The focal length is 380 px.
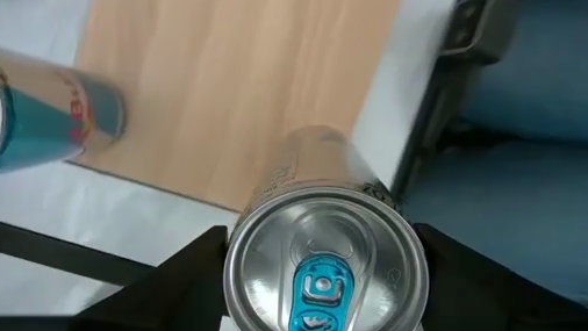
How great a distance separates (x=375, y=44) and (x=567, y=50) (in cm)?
27.2

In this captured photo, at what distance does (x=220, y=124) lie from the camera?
267mm

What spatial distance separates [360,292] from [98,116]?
0.17 m

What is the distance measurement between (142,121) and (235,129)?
0.06 m

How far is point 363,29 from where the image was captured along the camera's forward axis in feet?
0.88

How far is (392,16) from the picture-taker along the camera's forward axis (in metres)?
0.27

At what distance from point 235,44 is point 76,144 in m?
0.13

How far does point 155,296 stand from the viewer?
0.06 m

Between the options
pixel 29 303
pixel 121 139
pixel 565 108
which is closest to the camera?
pixel 121 139

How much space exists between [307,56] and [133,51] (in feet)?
0.39

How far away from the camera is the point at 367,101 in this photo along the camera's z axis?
0.32 m

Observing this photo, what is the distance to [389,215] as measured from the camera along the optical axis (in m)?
0.09

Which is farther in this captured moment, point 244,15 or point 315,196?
point 244,15

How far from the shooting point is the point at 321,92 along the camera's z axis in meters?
0.27

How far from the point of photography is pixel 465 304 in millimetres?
72

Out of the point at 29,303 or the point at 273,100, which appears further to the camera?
the point at 29,303

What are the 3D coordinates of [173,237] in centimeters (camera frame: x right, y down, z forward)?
(-10.4, 6.2, 31.9)

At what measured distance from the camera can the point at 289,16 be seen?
0.26 metres

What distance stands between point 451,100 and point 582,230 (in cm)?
27.2

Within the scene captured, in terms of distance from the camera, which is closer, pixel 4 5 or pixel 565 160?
pixel 4 5

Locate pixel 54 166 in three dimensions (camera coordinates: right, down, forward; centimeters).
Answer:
(-19.9, 0.1, 30.0)

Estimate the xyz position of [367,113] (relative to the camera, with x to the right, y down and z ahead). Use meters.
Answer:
(0.062, -0.044, 0.325)

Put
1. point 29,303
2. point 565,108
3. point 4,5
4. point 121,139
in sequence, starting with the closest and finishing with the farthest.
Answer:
point 121,139 < point 4,5 < point 29,303 < point 565,108
